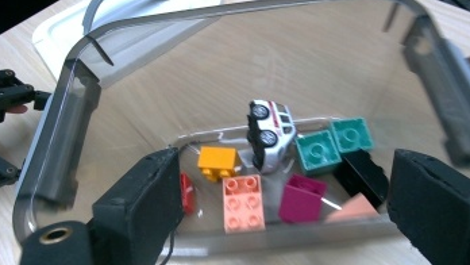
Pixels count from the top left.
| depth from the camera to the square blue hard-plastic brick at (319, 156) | 25.6 cm. |
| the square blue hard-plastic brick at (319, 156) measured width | 3.2 cm. |
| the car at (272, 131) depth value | 24.9 cm. |
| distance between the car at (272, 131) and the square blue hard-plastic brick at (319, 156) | 4.7 cm. |
